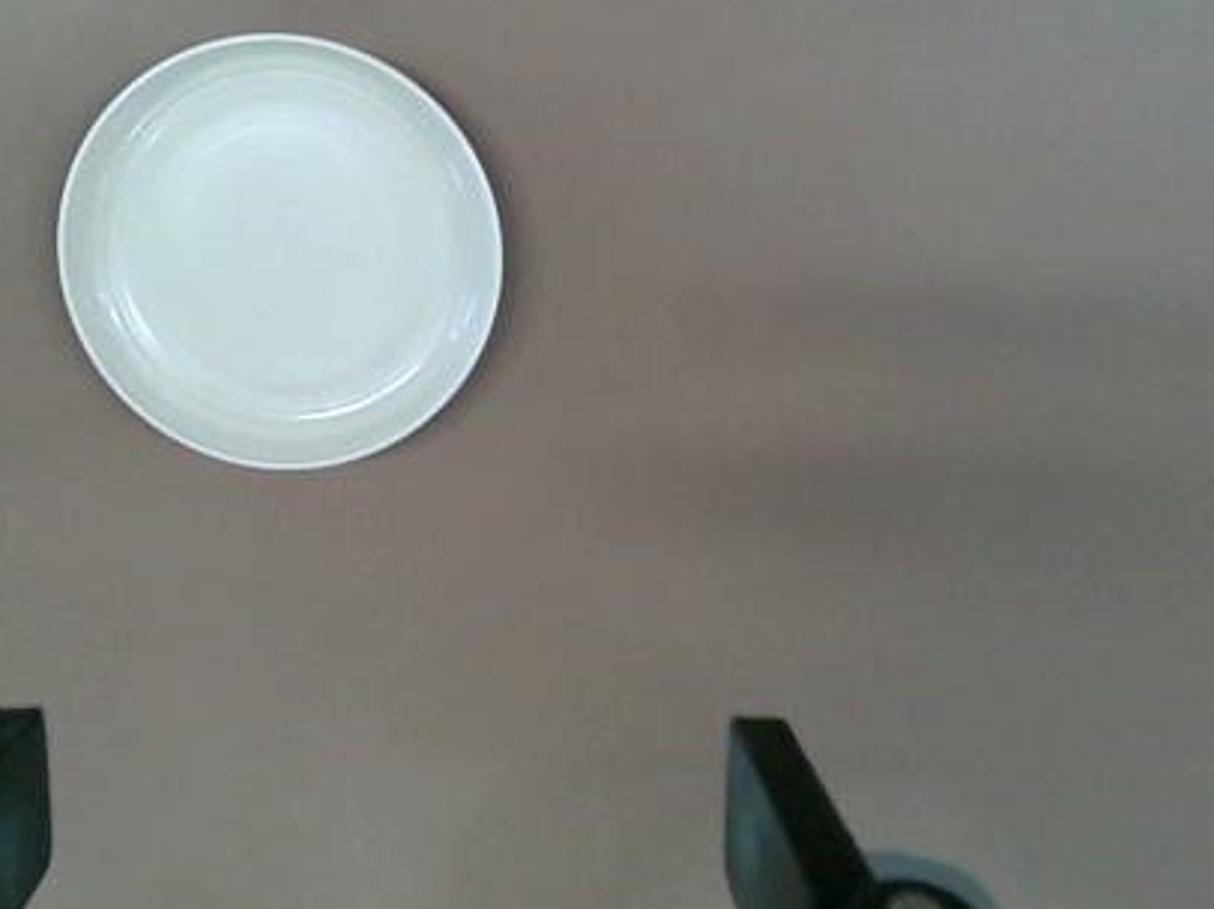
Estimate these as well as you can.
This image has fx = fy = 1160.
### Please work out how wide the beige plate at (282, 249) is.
201 mm

